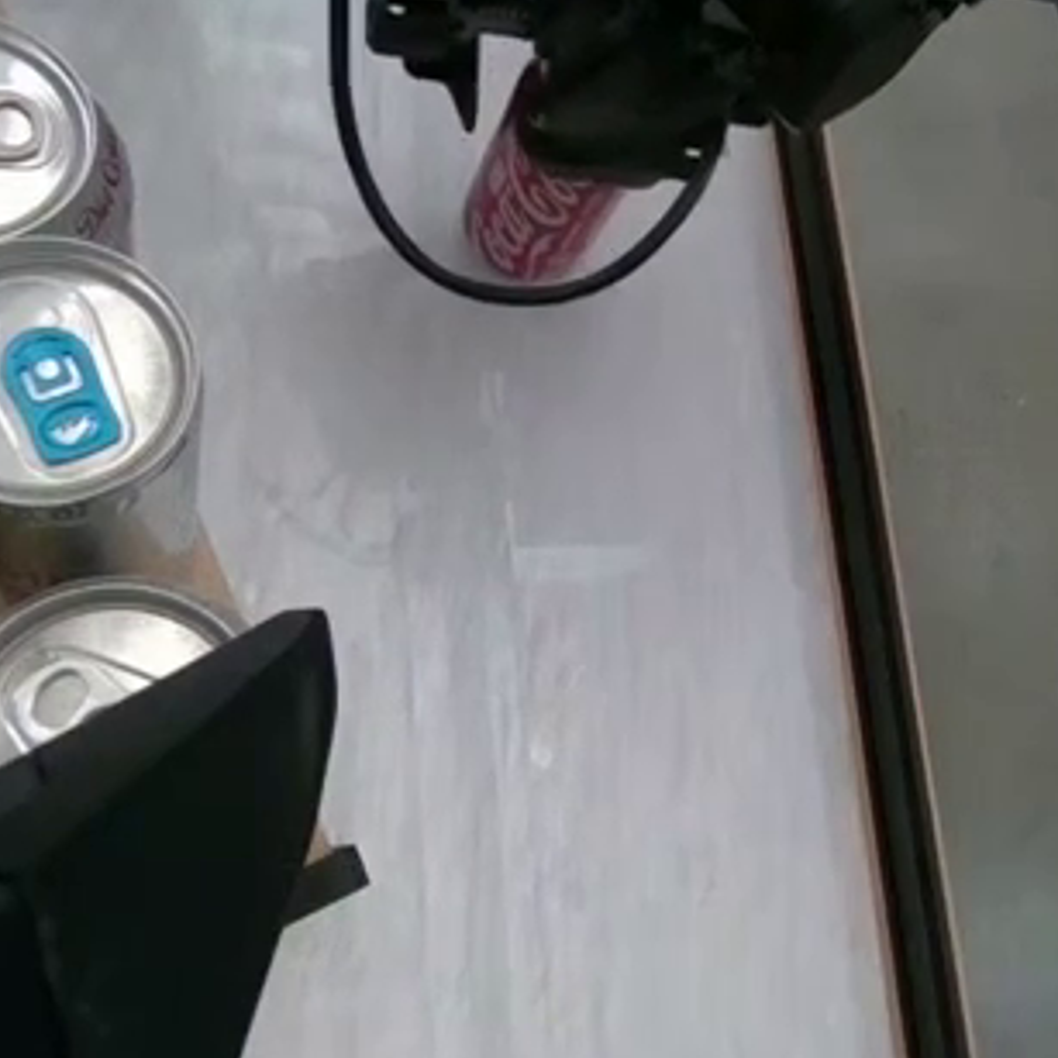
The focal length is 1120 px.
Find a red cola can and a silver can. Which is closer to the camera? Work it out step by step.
Red cola can: pixel (535, 211), depth ~ 45.6 cm
Silver can: pixel (39, 360), depth ~ 19.7 cm
Compare the depths: 19.7 < 45.6
Answer: silver can
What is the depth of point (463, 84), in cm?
44.6
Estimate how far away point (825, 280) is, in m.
0.61
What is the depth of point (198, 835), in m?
0.07
